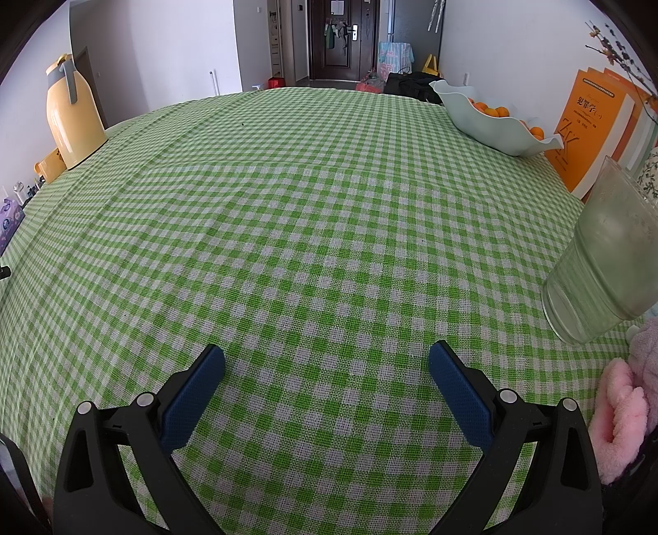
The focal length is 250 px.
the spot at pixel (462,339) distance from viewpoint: 12.0 cm
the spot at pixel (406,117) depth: 30.9 cm
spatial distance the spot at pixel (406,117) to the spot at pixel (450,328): 32.4 cm
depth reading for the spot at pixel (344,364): 11.5 cm
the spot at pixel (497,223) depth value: 17.3 cm
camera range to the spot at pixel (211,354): 9.9 cm
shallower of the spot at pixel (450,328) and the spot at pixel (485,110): the spot at pixel (450,328)
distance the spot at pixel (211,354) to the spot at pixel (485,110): 39.4 cm
